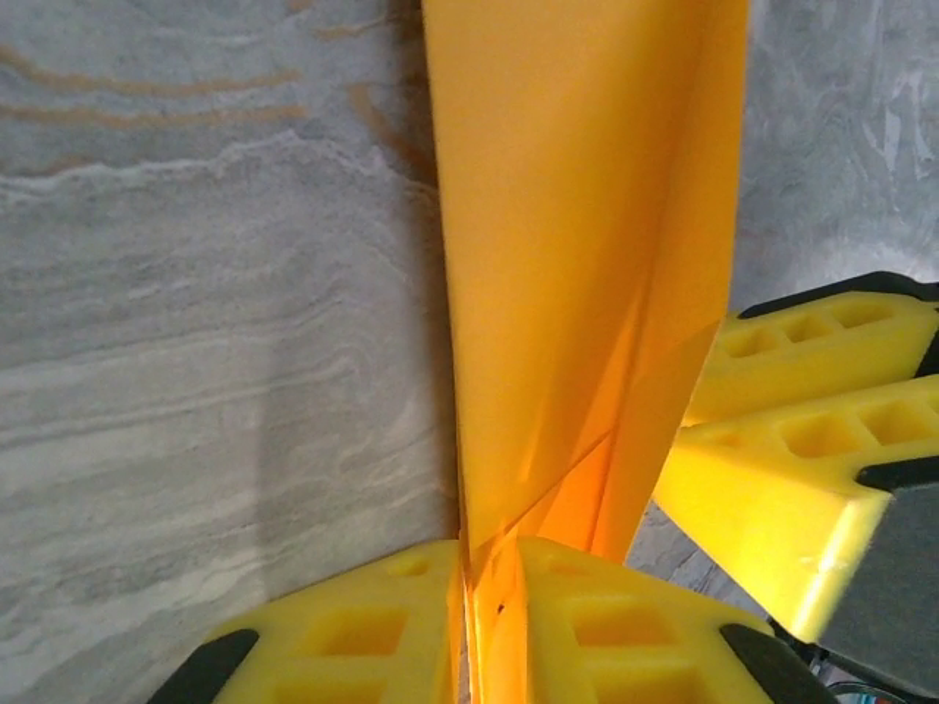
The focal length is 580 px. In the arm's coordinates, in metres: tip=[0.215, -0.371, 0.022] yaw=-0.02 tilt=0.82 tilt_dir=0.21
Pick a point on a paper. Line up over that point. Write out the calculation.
Paper: at (586, 220)
Where the gripper would land: (465, 557)
Gap right in the image ≈ 0.030 m
Gap up in the image ≈ 0.054 m
Image right, in the arm's axes = (cos(yaw), sin(yaw)) = (cos(-0.02), sin(-0.02)) = (1.000, -0.020)
Image up, in the arm's axes = (-sin(yaw), cos(yaw)) = (0.020, 1.000)
Move = gap right * image right + gap up * image up = 0.030 * (1.000, -0.020) + 0.054 * (0.020, 1.000) = (0.031, 0.053) m
Target = tip + move = (0.215, -0.371) + (0.031, 0.053) = (0.246, -0.318) m
Distance to move = sqrt(0.031^2 + 0.053^2) = 0.061 m
Lined up before moving (within 0.02 m)? 0.061 >= 0.02, so no
